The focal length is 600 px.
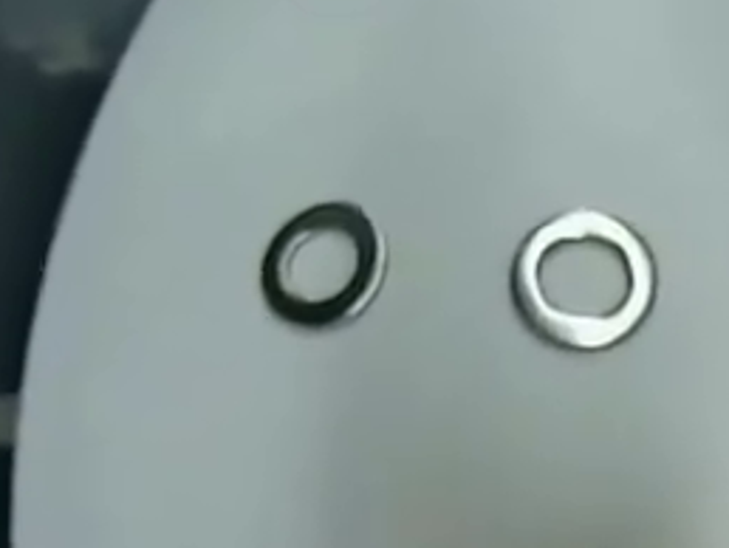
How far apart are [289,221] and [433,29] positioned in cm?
7.8

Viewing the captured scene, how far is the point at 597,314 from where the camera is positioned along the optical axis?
5.13 inches

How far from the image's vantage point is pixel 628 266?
0.13 meters

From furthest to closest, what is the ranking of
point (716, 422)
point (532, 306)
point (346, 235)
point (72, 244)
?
point (72, 244) → point (346, 235) → point (532, 306) → point (716, 422)

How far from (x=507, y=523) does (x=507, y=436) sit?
0.02m

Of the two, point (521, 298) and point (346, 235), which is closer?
point (521, 298)

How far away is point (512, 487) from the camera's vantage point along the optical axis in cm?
12.1

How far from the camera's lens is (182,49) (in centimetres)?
22.5

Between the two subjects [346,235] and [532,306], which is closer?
[532,306]

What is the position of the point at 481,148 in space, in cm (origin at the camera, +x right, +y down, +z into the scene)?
(3.1, -3.4, 15.9)

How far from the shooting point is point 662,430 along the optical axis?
11.5 cm

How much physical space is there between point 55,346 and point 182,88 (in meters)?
0.10

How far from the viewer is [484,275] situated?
14.4cm

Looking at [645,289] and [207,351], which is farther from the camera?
[207,351]

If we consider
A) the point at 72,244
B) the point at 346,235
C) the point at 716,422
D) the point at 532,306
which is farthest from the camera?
the point at 72,244

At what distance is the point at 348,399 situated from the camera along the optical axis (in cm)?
14.2

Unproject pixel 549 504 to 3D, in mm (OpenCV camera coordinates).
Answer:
(38, 49, 117)

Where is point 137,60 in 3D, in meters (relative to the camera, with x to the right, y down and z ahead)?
(-0.103, -0.089, 0.234)

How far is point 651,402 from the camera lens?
0.388 ft

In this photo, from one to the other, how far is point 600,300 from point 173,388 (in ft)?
0.38

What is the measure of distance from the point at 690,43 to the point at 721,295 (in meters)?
0.09

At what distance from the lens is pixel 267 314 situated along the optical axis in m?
0.16

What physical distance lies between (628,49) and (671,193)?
0.05m
